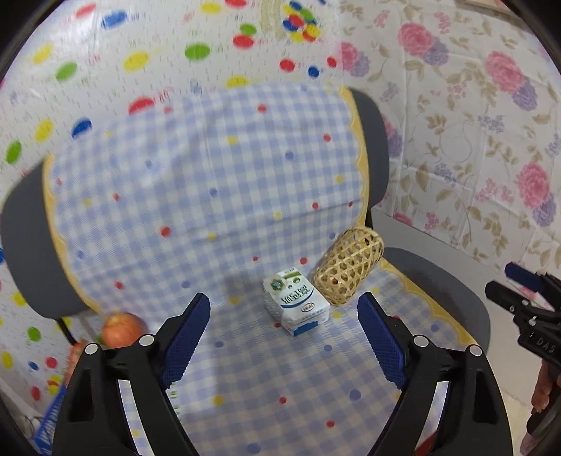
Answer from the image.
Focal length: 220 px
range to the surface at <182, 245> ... 0.29 m.
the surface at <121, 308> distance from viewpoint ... 0.28 m.
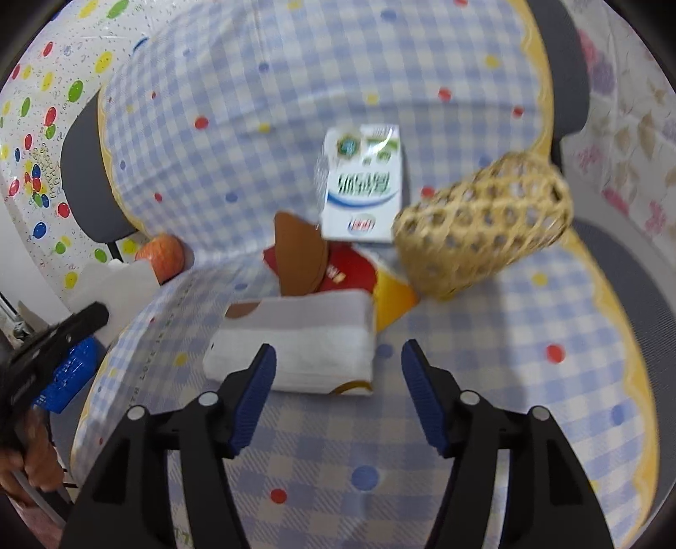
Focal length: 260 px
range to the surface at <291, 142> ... 0.23 m.
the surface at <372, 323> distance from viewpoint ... 0.16 m.
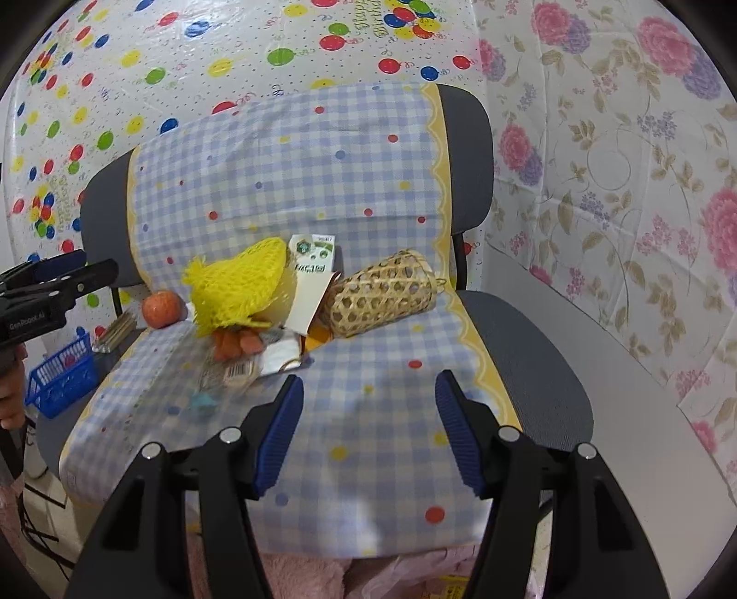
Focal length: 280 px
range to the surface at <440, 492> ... 0.18 m.
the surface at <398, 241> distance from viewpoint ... 0.44 m.
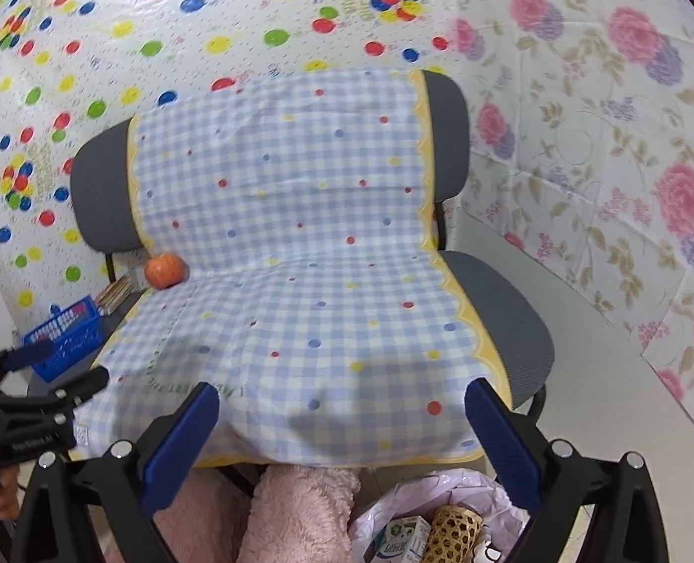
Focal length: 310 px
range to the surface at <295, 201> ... 0.53 m.
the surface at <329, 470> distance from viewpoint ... 0.34 m.
